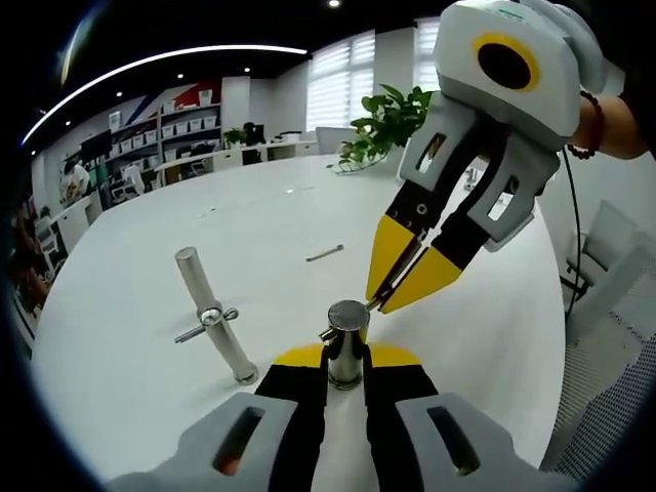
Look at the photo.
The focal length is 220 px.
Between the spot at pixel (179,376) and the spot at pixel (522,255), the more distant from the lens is the spot at pixel (522,255).
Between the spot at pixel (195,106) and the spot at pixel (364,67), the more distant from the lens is the spot at pixel (195,106).
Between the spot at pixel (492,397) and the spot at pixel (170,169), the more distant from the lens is the spot at pixel (170,169).
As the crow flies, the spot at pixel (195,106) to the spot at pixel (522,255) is 5669mm.
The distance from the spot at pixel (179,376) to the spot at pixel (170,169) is 5118mm.
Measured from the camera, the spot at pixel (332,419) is 101mm away.
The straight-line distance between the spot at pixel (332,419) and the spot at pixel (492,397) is 115mm.
